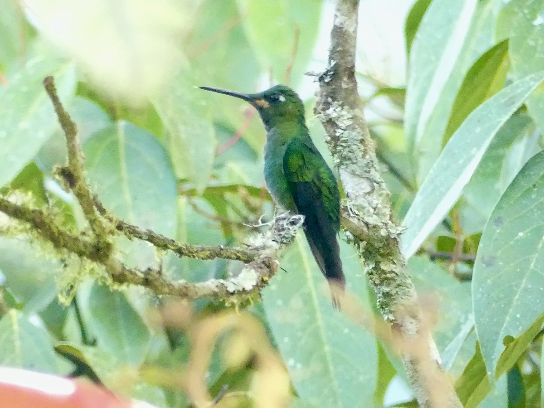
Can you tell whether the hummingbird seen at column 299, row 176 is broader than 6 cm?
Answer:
No.
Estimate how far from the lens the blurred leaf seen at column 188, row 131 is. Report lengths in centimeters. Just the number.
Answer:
41.1
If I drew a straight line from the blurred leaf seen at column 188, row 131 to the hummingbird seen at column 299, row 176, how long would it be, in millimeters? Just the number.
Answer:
54
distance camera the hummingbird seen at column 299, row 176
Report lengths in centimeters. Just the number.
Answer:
39.9
